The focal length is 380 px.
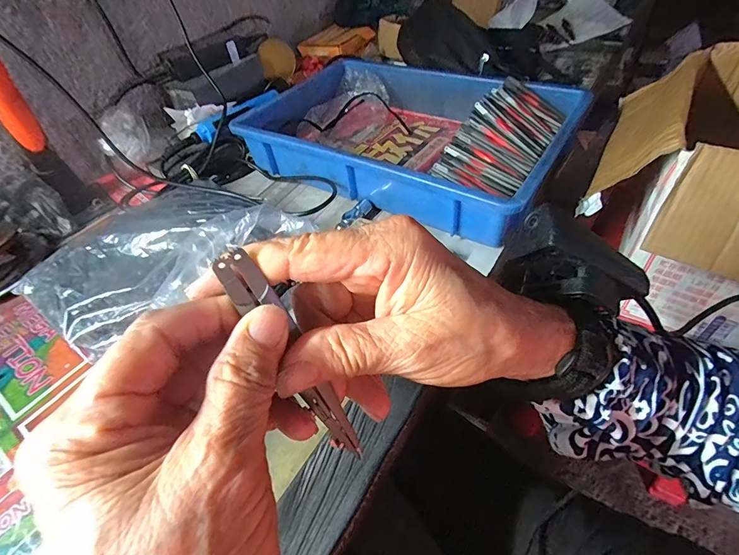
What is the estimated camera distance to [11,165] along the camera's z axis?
52.8 cm

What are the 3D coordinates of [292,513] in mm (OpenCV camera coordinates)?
(-55, 169, 275)

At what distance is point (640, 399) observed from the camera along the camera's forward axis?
202mm

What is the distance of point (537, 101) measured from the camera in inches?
21.66

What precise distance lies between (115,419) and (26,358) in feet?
1.364

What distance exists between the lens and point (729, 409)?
222mm

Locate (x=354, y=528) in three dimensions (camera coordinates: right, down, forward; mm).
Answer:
(-11, 175, 267)

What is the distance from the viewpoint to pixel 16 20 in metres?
0.490

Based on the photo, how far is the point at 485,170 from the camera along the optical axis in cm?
47.0

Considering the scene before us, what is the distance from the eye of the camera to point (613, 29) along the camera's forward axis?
87.5 centimetres

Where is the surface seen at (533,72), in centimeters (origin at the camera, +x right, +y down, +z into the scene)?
(32.1, -40.2, 75.4)

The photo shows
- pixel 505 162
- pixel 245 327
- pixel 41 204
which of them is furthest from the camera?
pixel 41 204

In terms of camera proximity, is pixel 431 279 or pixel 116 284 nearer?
pixel 431 279

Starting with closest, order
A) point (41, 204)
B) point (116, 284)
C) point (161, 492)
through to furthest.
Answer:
point (161, 492), point (116, 284), point (41, 204)

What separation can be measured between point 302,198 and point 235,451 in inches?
18.68

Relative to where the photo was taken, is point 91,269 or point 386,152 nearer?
point 91,269

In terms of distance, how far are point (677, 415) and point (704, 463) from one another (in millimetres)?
48

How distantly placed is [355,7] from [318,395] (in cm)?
97.9

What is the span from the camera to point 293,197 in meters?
0.557

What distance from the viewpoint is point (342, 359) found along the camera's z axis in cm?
14.4

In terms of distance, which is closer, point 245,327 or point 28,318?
point 245,327

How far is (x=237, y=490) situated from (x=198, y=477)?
1.1cm

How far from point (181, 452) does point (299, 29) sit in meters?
0.981
